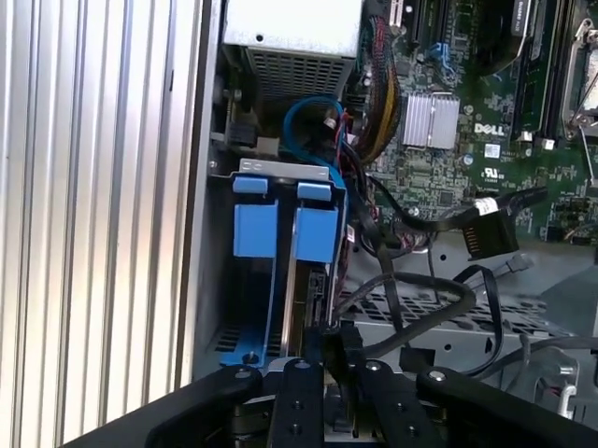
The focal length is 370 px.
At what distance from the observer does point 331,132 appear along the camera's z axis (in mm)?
238

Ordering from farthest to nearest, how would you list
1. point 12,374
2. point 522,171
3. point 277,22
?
point 12,374
point 522,171
point 277,22

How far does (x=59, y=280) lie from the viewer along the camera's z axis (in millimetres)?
340

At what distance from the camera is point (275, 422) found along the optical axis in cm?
8.1

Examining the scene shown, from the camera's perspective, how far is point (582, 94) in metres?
0.313

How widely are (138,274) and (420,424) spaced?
317 millimetres

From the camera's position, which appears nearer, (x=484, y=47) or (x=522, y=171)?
(x=484, y=47)

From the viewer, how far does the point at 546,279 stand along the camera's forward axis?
1.110 ft

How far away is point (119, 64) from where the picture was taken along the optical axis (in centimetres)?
32.7

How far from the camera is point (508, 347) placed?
244 mm

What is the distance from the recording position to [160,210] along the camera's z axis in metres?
0.338

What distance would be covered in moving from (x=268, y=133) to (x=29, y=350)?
0.312 metres

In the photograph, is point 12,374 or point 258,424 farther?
point 12,374

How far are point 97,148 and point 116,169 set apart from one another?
0.025 meters

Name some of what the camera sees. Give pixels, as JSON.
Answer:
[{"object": "black disk wire", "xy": [449, 285]}]

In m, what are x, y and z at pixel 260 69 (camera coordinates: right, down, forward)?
(-0.021, -0.084, 0.195)

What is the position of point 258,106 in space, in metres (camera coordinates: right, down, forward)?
(-0.025, -0.074, 0.225)
